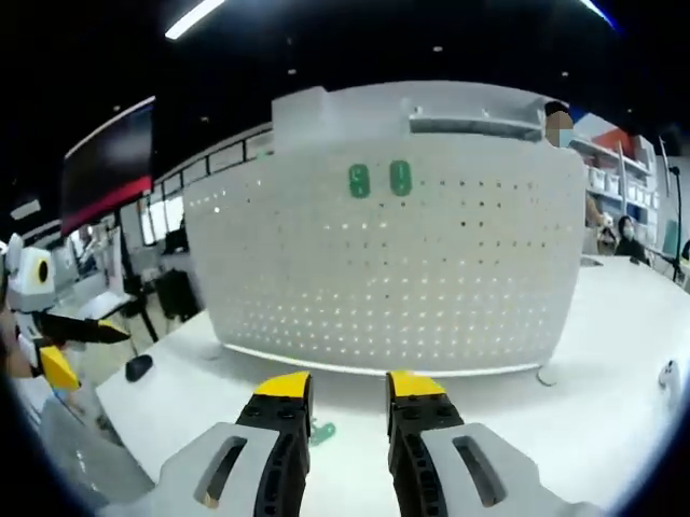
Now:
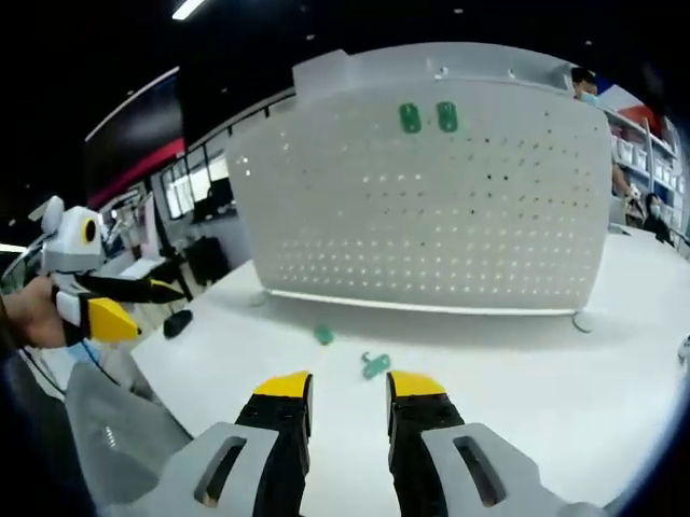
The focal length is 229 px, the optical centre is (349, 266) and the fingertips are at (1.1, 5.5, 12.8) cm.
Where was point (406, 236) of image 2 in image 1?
[367, 290]
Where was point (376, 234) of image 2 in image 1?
[336, 286]
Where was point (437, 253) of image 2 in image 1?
[399, 306]
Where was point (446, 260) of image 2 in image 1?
[408, 311]
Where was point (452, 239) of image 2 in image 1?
[414, 292]
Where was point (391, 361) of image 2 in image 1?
[336, 429]
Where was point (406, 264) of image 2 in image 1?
[368, 318]
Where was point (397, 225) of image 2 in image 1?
[357, 278]
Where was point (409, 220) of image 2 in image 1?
[369, 274]
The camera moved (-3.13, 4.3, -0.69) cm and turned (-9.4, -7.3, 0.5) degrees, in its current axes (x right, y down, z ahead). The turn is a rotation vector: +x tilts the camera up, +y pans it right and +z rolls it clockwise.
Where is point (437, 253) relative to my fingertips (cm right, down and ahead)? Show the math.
In image 1: (399, 306)
Lens distortion: too large to triangulate
Depth ≈ 33.6 cm
Right of the camera ≈ 13.6 cm
Down from the camera ≈ -2.0 cm
Offset = (right, down, depth) - fingertips = (13.6, -2.0, 33.6) - (1.1, 5.5, 12.8) = (12.5, -7.5, 20.8) cm
Between the fingers? no
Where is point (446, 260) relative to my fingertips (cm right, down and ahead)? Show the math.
In image 1: (408, 311)
Lens distortion: too large to triangulate
Depth ≈ 33.3 cm
Right of the camera ≈ 15.2 cm
Down from the camera ≈ -1.0 cm
Offset = (right, down, depth) - fingertips = (15.2, -1.0, 33.3) - (1.1, 5.5, 12.8) = (14.1, -6.5, 20.5) cm
Between the fingers? no
